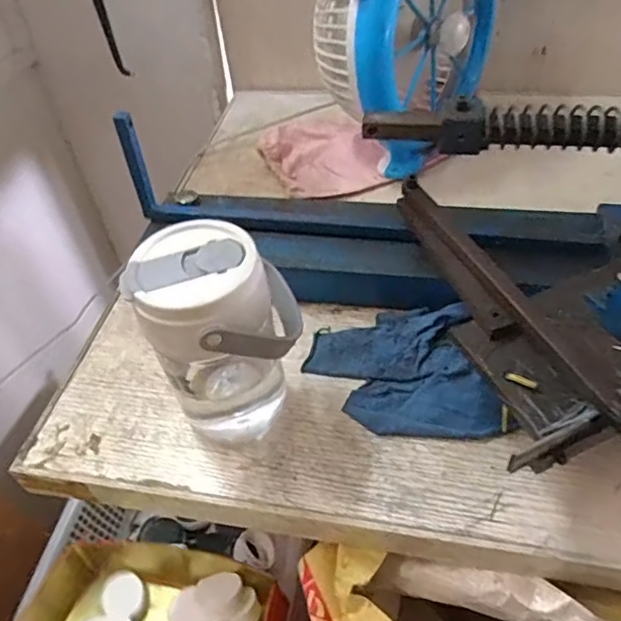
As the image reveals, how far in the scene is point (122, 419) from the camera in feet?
1.405

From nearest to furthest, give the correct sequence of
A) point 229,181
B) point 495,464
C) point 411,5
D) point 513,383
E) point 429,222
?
point 513,383 < point 495,464 < point 429,222 < point 411,5 < point 229,181

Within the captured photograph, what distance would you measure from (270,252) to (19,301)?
23.86 inches

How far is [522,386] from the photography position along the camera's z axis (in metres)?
0.343

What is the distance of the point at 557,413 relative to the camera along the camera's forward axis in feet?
1.075

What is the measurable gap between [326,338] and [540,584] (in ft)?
0.759

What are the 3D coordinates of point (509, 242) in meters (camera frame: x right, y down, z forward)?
(0.165, -0.057, 0.452)

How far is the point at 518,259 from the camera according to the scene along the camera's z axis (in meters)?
0.443

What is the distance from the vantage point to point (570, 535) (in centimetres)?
34.2

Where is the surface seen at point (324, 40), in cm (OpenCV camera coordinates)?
(1.4, -27.2, 54.9)

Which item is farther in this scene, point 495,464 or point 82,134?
point 82,134

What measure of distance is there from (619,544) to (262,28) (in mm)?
710

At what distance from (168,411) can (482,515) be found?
24.2cm

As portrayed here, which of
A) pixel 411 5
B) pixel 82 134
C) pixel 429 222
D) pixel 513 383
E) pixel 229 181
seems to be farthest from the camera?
pixel 82 134

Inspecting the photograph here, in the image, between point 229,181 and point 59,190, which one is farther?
point 59,190

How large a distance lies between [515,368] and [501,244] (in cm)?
13.7

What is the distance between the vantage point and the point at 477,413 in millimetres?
399

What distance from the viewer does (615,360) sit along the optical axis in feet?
1.142

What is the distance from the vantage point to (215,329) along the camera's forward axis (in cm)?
30.1

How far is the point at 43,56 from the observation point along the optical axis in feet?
2.747

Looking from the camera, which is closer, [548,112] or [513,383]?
[513,383]

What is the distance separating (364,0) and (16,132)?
63.1 centimetres

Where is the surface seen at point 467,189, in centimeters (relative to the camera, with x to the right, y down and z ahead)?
(17.4, -13.5, 60.4)
